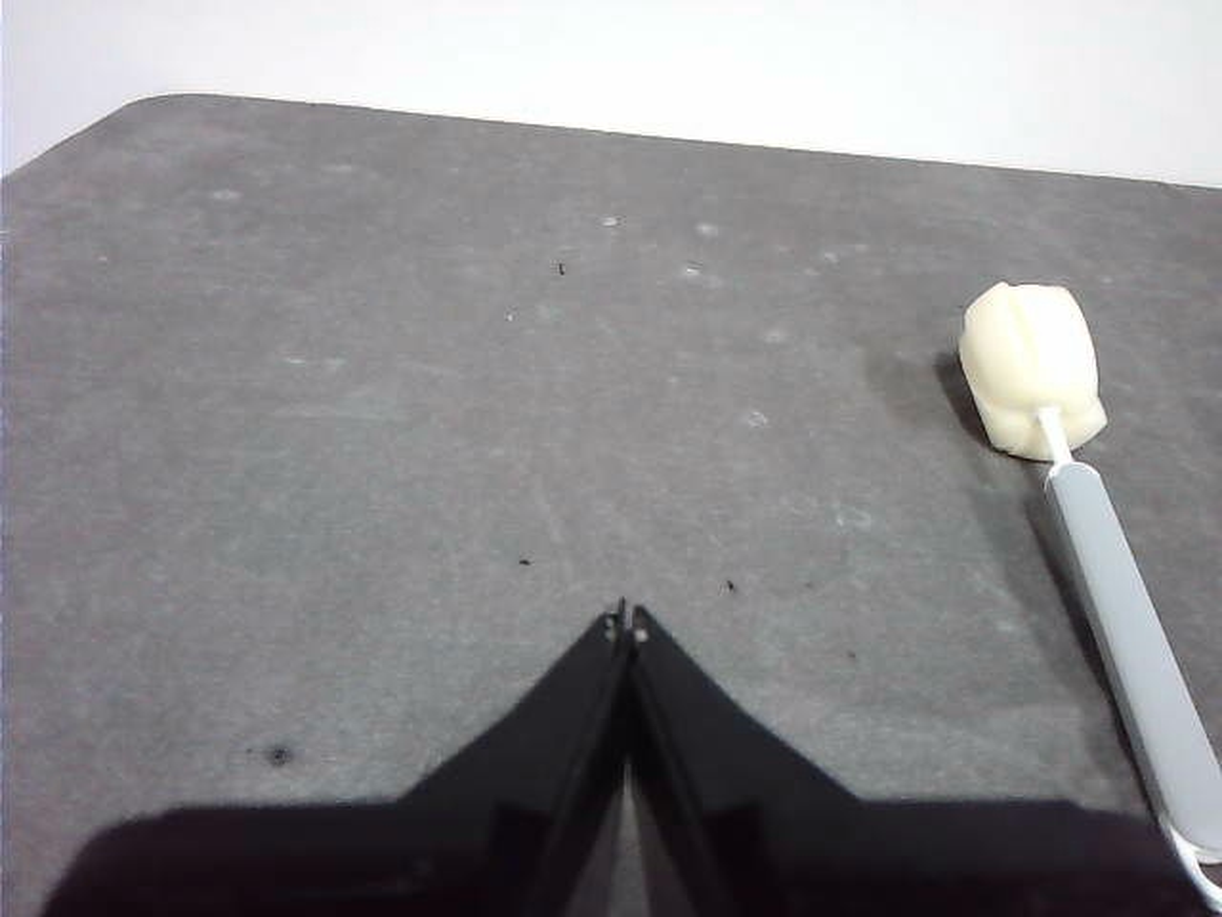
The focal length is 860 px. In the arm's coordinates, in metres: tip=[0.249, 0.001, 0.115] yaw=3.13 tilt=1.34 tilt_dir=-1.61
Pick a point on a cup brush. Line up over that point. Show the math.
Cup brush: pixel (1098, 537)
Where the gripper would land: below the image
Gap right in the image ≈ 0.179 m
Gap up in the image ≈ 0.148 m
Image right, in the arm's axes = (cos(yaw), sin(yaw)) = (cos(3.13), sin(3.13)) = (-1.000, 0.012)
Image up, in the arm's axes = (-sin(yaw), cos(yaw)) = (-0.012, -1.000)
Move = gap right × image right + gap up × image up = 0.179 × (-1.000, 0.012) + 0.148 × (-0.012, -1.000) = (-0.181, -0.146) m
New position = tip + move = (0.249, 0.001) + (-0.181, -0.146) = (0.068, -0.145) m
Length of the move = √((-0.181)² + (-0.146)²) = 0.233 m
Lined up before the move (within 0.02 m)? 0.233 ≥ 0.02, so no
